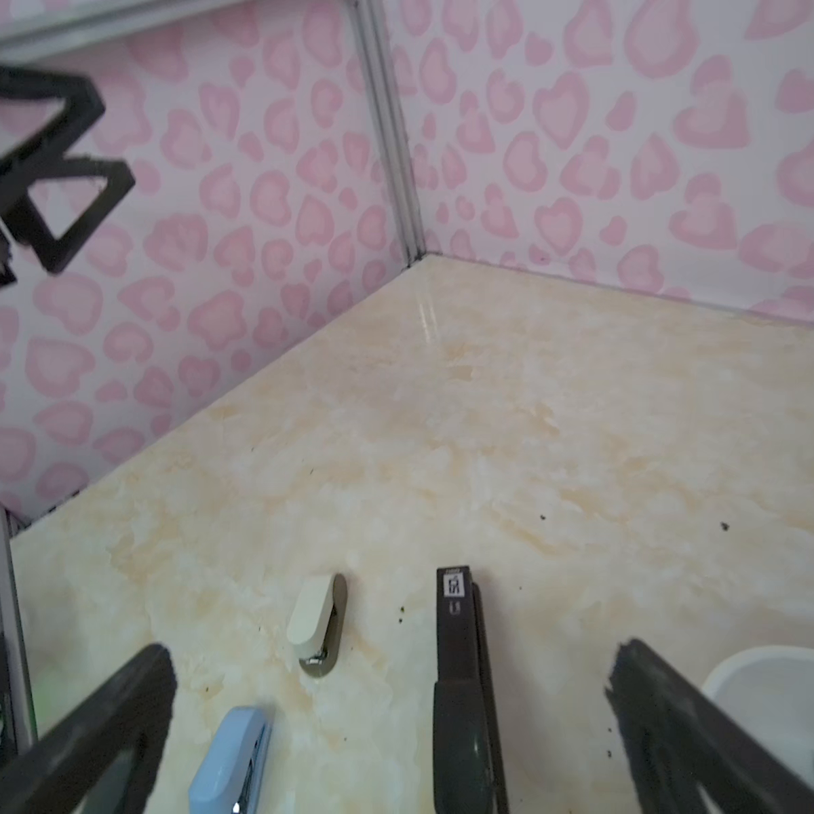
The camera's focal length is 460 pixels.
### Seen from the camera, is the motion left or right when the hand shifts sideways from where the small light blue stapler @ (228,778) is to where the black desk stapler @ (468,747) is?
right

### If something is placed just right of the small light blue stapler @ (228,778) in the picture, is it on the side of the small light blue stapler @ (228,778) that faces the black desk stapler @ (468,747)?
yes

